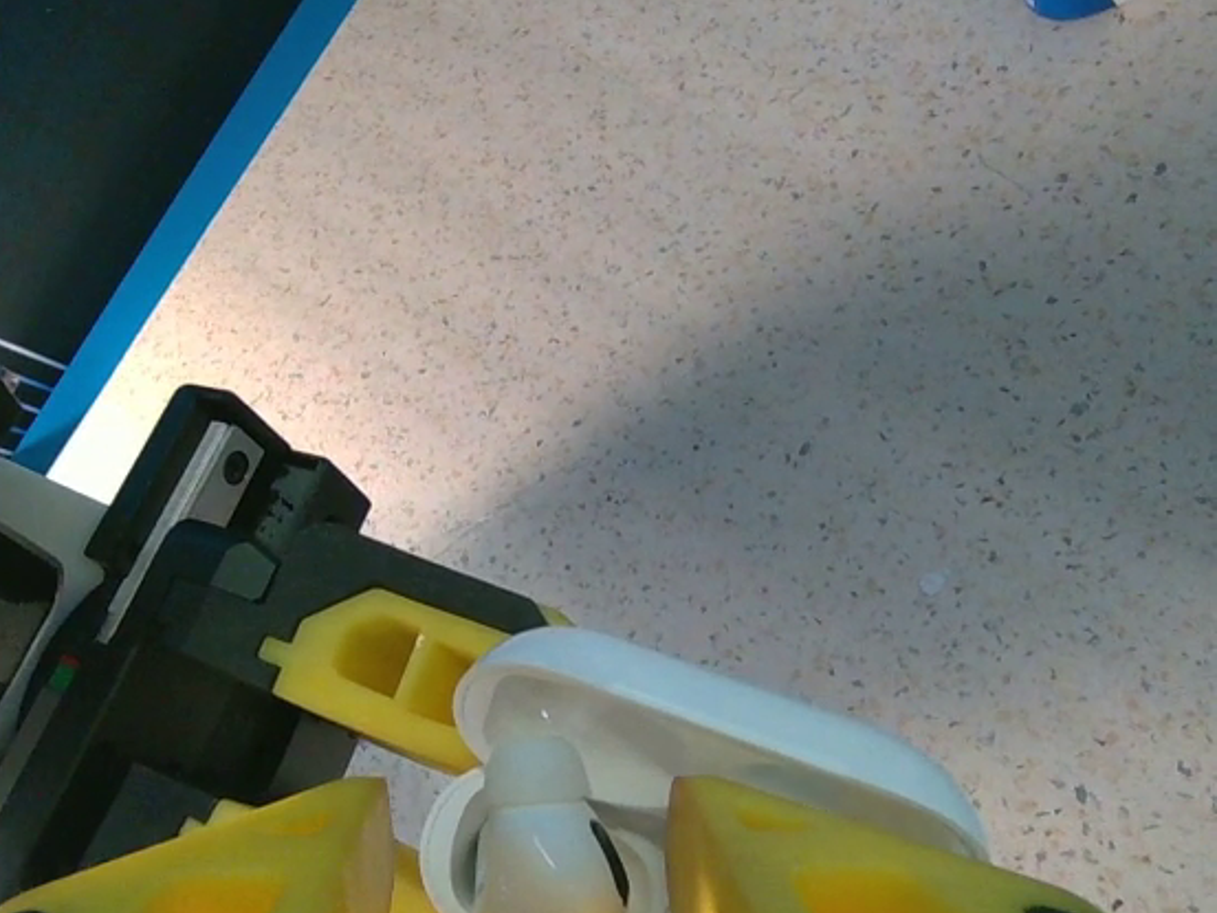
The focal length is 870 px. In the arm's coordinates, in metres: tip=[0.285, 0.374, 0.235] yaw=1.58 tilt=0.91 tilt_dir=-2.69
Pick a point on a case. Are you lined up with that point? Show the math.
Case: at (736, 724)
Where the gripper would land, going straight down: (560, 819)
Offset right in the picture ≈ 0.021 m
Offset up in the picture ≈ 0.010 m
Picture right, in the arm's axes = (cos(yaw), sin(yaw)) = (cos(1.58), sin(1.58)) = (-0.009, 1.000)
Picture up, in the arm's axes = (-sin(yaw), cos(yaw)) = (-1.000, -0.009)
Move = offset right * picture right + offset up * picture up = 0.021 * (-0.009, 1.000) + 0.010 * (-1.000, -0.009) = (-0.010, 0.021) m
New position = tip + move = (0.285, 0.374) + (-0.010, 0.021) = (0.275, 0.395) m
Distance to move = sqrt((-0.010)^2 + 0.021^2) = 0.023 m
Lined up (within 0.02 m)? 0.023 >= 0.02, so no
